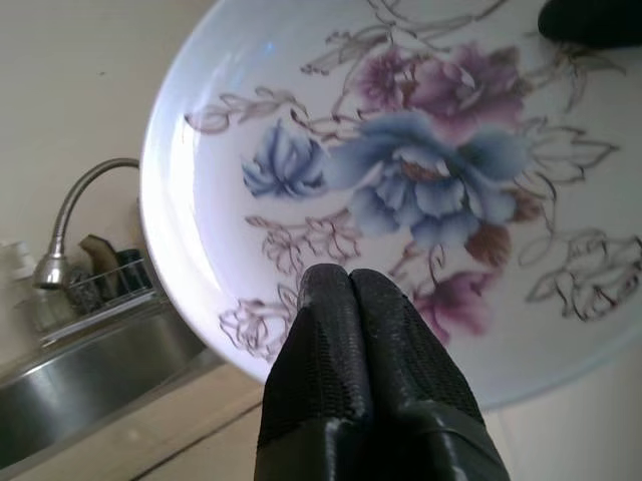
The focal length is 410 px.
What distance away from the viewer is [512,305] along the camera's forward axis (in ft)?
0.422

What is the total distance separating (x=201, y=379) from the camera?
294mm

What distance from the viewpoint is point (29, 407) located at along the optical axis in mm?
540

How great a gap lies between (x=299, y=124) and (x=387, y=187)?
0.053 meters

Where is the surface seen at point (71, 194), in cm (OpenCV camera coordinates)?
(-33.4, -6.0, 53.5)

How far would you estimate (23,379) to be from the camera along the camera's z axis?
0.551 metres

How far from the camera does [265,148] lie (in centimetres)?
18.5

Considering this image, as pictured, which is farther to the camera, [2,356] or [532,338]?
[2,356]

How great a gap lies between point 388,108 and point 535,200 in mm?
69

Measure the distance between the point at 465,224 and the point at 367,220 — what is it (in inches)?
1.47

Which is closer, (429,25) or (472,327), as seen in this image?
(472,327)

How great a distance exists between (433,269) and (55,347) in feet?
2.166

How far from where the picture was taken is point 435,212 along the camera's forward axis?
5.90 inches

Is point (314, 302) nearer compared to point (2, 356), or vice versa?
point (314, 302)

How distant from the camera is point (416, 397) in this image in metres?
0.059

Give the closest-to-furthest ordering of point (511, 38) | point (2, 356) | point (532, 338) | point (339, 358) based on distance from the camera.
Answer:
point (339, 358)
point (532, 338)
point (511, 38)
point (2, 356)

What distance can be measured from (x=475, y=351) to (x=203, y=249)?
11.3cm

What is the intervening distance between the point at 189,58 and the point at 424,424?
184mm

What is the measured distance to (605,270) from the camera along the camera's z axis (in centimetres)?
11.6

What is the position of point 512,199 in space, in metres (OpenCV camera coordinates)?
(0.064, -0.014, 0.139)

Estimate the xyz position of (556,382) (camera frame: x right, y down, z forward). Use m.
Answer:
(0.063, 0.039, 0.110)

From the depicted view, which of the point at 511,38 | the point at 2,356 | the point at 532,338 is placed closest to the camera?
the point at 532,338

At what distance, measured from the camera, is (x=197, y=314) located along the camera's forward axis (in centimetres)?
15.4
